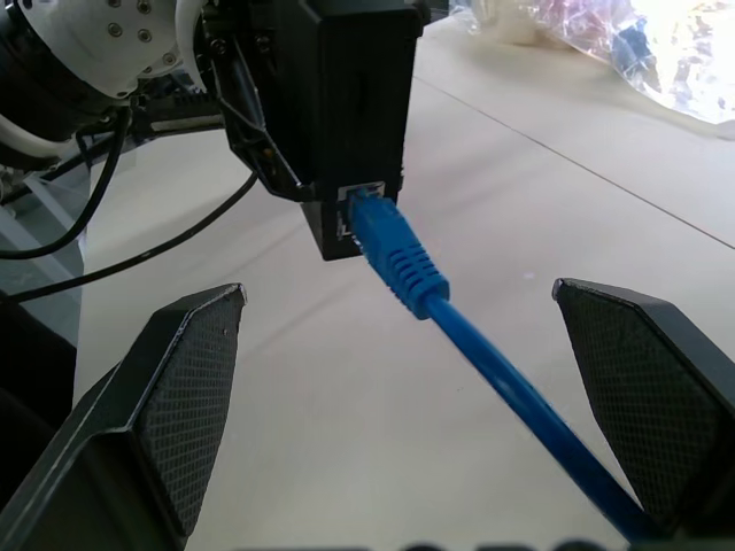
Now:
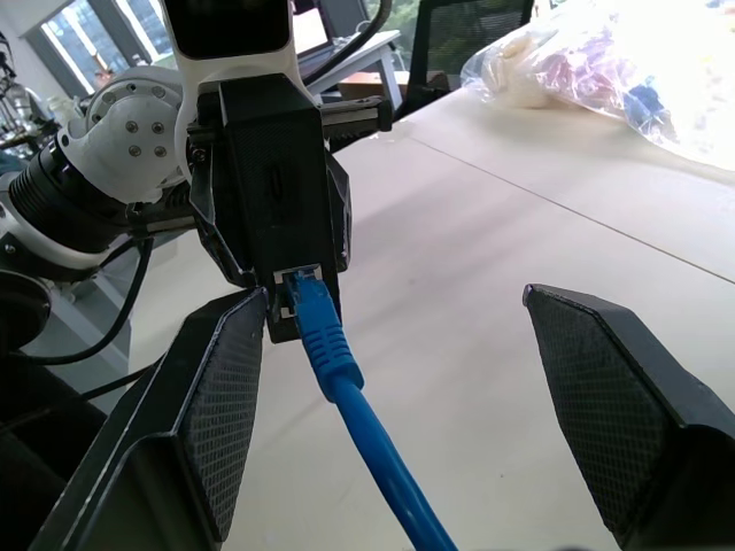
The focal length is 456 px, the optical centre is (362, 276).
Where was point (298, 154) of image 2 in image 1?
moved
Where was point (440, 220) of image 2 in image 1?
[422, 153]
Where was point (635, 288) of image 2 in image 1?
[606, 228]
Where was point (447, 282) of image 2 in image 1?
[428, 213]
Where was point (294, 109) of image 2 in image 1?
moved
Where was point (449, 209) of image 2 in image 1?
[431, 142]
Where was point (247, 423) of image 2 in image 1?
on the gripper
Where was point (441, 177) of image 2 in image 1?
[424, 109]
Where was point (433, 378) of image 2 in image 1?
hidden
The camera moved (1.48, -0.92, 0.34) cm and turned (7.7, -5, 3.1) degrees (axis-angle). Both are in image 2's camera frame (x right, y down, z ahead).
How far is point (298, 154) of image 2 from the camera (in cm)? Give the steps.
Same point in image 1: it moved, so can't triangulate
Depth: about 11.0 cm
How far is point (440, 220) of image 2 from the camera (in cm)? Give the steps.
Same point in image 1: (422, 153)
Lens distortion: small
With the camera's turn undone = (422, 153) rotated by (-7.7, 5, -3.1) degrees = (456, 211)
Disparity in x = 456 - 440 = 16 px
Pixels from centre = 456 - 362 = 94 px
Depth = (focal length * move right - pixels from centre * move ahead) / disparity = (456 * 1.48 - 94 * 0.34) / 16 = (674.88 - 31.96) / 16 = 642.92 / 16 = 40.2 cm
